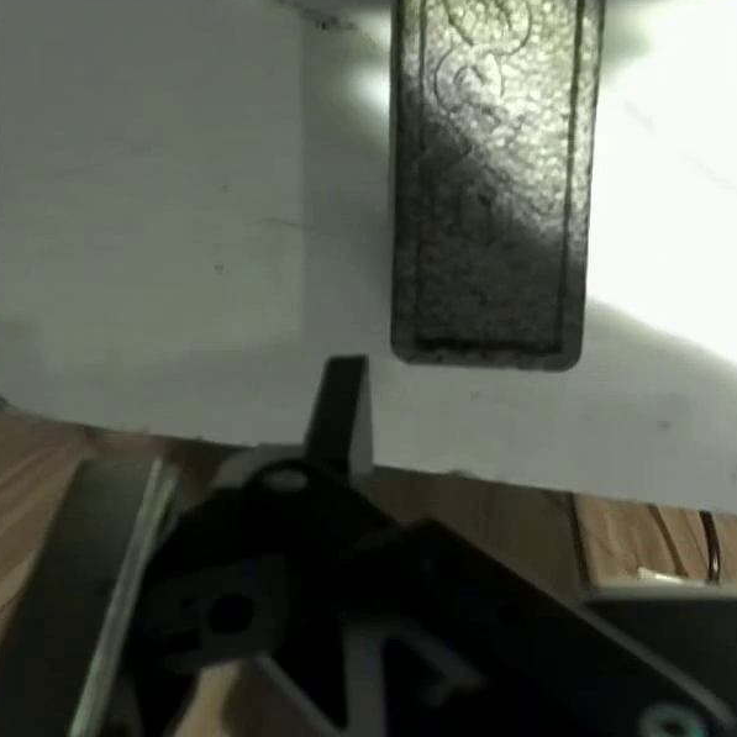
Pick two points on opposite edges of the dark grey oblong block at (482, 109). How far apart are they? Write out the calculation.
Physical span ≈ 4.9 cm
Opposite edges: (393, 106), (594, 114)
Apparent span = √((594 - 393)² + (114 - 106)²) = 201 px
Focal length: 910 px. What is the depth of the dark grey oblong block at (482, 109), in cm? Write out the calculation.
Depth = focal length · physical span / apparent span = 910 · 4.9 / 201 = 22.2 cm
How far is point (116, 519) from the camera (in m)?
0.102
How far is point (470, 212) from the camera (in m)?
0.224
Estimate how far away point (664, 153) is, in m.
0.244
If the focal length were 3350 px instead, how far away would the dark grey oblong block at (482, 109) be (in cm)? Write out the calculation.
Depth = focal length · physical span / apparent span = 3350 · 4.9 / 201 = 81.7 cm
